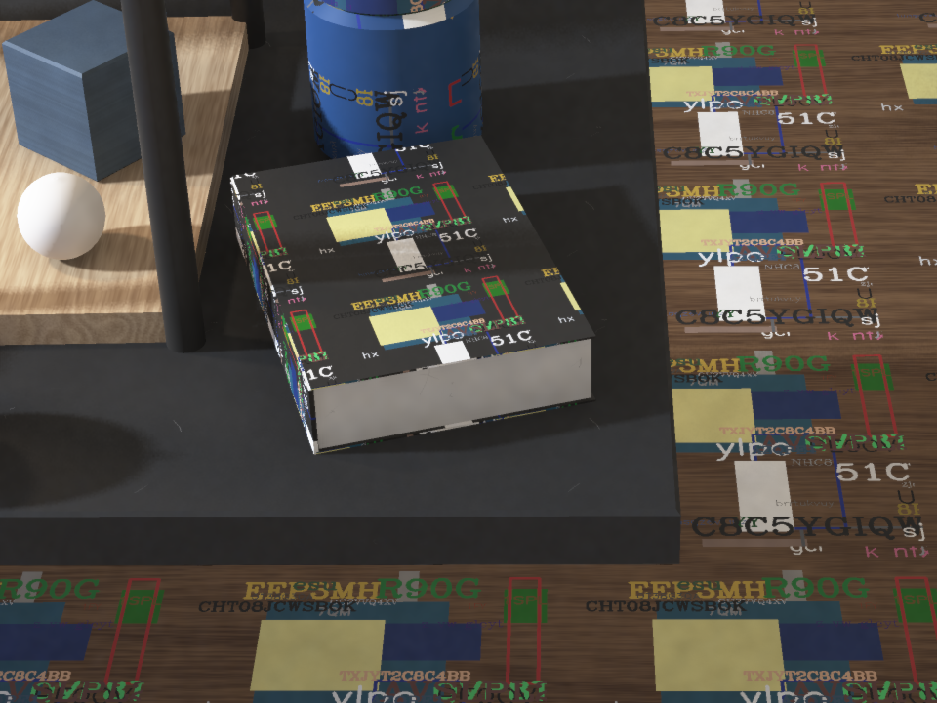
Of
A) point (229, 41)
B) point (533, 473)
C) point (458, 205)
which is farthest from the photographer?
point (229, 41)

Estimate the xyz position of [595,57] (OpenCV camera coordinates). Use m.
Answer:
(0.072, -0.166, 1.246)

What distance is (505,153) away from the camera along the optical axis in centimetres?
116.0

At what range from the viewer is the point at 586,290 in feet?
3.448

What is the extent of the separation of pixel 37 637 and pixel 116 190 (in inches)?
34.61

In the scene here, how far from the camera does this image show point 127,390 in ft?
3.268

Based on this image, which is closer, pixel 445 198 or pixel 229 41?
pixel 445 198

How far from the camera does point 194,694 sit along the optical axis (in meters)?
1.837

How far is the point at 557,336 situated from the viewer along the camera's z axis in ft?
3.144

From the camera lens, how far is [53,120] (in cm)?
111.5

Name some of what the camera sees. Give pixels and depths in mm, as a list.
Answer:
- book [409,294]: 989 mm

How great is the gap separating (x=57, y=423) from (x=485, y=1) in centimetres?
45.1

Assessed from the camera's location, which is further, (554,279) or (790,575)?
(790,575)

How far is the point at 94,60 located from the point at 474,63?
0.192 m

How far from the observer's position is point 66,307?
1023 mm

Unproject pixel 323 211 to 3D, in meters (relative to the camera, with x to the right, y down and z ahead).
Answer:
(-0.069, -0.066, 1.050)

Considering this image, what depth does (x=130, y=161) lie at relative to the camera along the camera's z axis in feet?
3.696

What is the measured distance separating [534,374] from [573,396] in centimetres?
2.4
